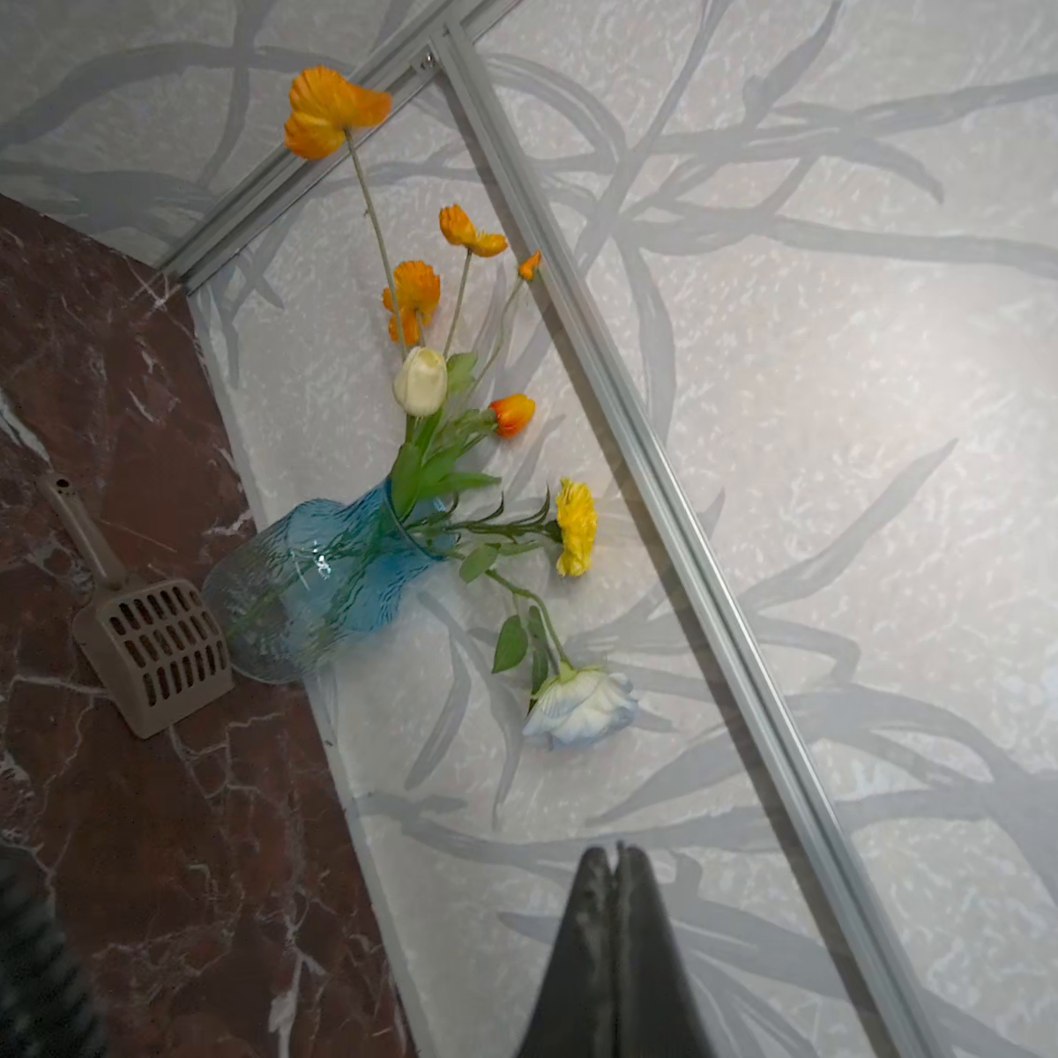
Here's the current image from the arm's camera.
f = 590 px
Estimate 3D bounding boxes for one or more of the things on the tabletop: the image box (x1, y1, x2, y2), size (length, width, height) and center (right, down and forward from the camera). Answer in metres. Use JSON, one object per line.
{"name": "brown slotted litter scoop", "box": [39, 474, 233, 739], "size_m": [0.194, 0.071, 0.025], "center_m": [-0.301, 0.045, 0.486]}

